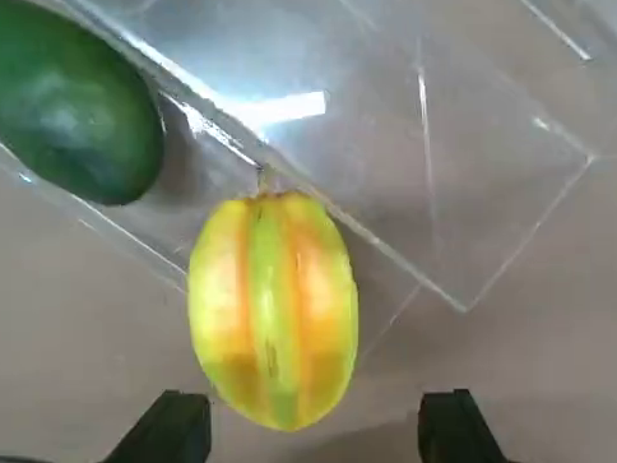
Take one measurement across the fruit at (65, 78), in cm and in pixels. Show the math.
Physical size ≈ 5.2 cm
Edges: (11, 149), (97, 38)
Size in pixels = sqrt((97 - 11)^2 + (149 - 38)^2) = 140 px
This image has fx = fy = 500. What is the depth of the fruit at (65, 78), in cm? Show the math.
Distance = focal length * physical size / size in pixels = 500 * 5.2 / 140 = 18.6 cm
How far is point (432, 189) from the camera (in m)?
0.278
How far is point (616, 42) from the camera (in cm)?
27.4
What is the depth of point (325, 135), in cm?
26.8
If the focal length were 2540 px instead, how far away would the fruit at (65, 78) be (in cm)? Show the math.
Distance = focal length * physical size / size in pixels = 2540 * 5.2 / 140 = 94.3 cm
